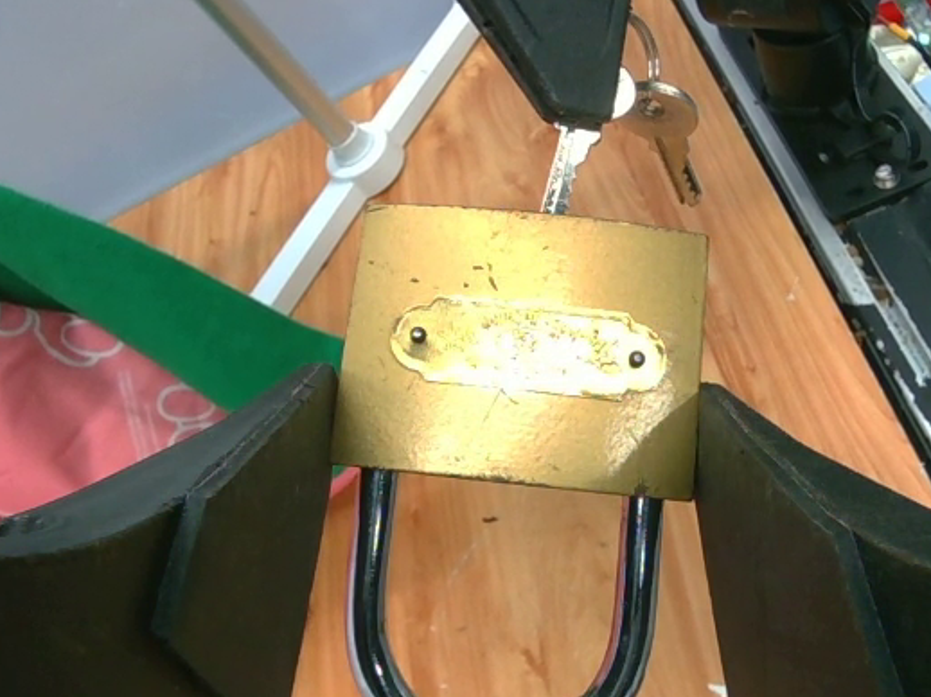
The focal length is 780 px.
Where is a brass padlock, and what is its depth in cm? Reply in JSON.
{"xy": [523, 327], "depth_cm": 13.9}
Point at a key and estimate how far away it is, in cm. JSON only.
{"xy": [660, 119], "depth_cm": 18.0}
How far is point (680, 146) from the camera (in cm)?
19.1
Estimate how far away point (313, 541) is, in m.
0.130
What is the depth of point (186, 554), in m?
0.080
